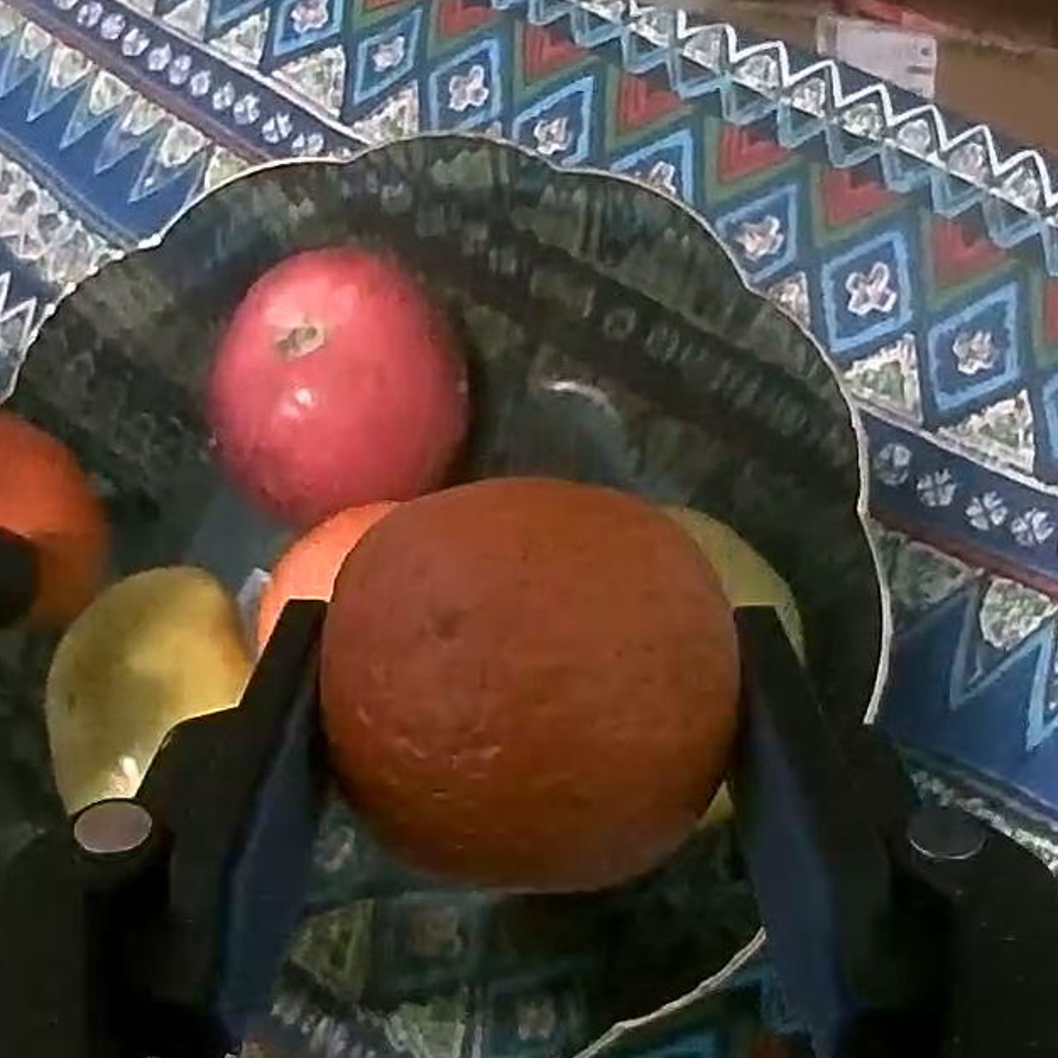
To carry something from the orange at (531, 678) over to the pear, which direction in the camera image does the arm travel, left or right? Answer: Left
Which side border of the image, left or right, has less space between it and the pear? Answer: Left
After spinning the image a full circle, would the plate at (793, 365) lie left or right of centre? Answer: Right
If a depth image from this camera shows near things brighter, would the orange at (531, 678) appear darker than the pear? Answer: No
